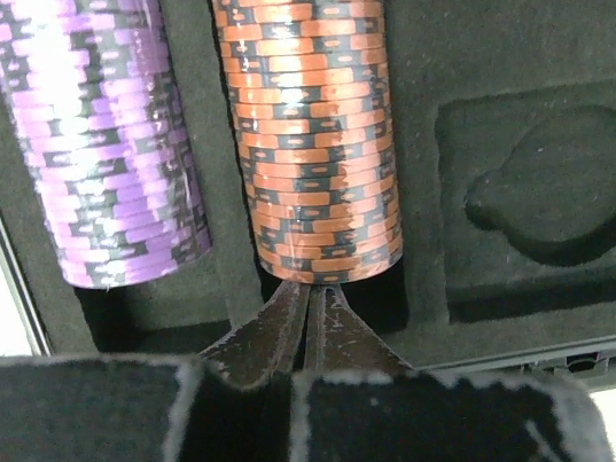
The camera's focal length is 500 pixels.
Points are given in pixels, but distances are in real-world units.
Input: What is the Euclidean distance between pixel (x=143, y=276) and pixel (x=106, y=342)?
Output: 4.4 cm
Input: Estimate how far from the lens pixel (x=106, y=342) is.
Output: 15.3 cm
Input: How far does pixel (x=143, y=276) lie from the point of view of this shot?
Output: 12.2 cm
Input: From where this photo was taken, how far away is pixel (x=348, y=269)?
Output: 12.3 cm
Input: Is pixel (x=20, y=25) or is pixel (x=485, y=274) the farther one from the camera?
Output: pixel (x=485, y=274)
